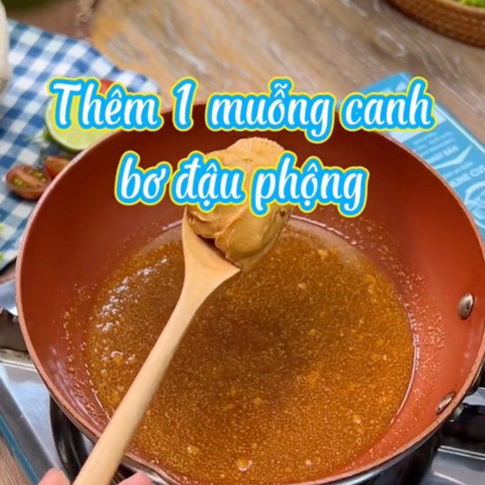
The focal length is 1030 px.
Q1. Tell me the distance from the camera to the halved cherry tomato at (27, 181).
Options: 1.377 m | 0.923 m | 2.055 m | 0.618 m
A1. 0.618 m

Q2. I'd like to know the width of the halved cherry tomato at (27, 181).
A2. 0.025 m

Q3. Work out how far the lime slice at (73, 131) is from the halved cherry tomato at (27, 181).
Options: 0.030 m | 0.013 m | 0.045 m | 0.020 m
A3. 0.045 m

